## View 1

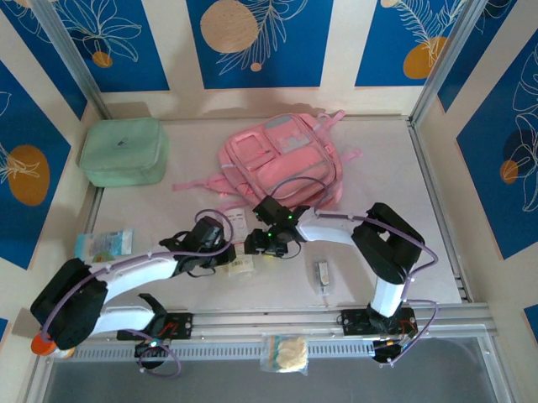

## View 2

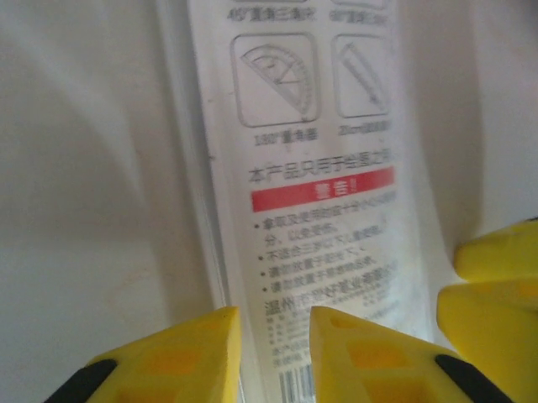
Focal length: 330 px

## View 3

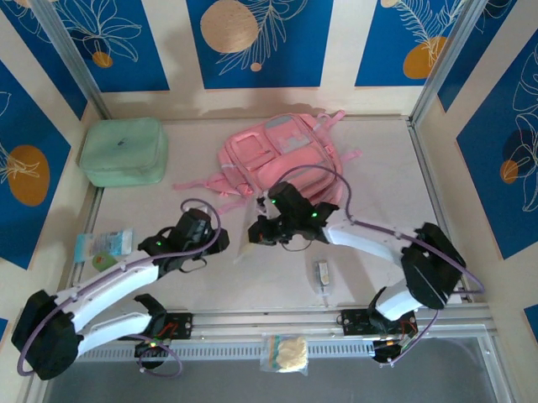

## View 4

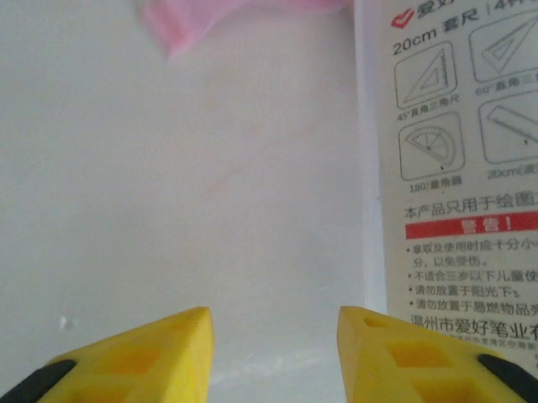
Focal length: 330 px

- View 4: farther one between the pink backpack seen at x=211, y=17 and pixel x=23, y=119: pink backpack seen at x=211, y=17
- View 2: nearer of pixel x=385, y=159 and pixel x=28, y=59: pixel x=28, y=59
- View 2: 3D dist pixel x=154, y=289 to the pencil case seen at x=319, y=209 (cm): 5.7
